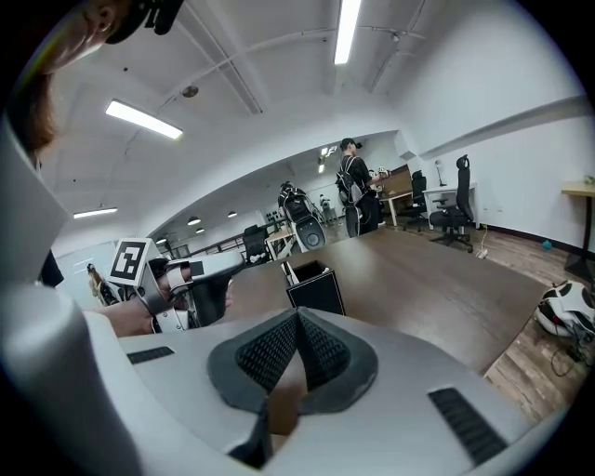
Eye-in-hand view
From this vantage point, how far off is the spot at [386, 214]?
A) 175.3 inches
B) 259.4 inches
A
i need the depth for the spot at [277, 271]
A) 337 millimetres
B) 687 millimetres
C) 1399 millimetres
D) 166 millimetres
B
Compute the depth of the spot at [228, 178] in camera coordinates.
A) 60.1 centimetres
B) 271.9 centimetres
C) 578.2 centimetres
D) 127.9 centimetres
B
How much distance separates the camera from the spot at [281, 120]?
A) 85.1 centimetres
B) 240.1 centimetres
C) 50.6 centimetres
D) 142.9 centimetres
B
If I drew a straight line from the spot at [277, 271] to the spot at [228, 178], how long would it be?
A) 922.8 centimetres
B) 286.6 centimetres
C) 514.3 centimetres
B
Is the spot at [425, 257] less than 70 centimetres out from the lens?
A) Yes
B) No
A
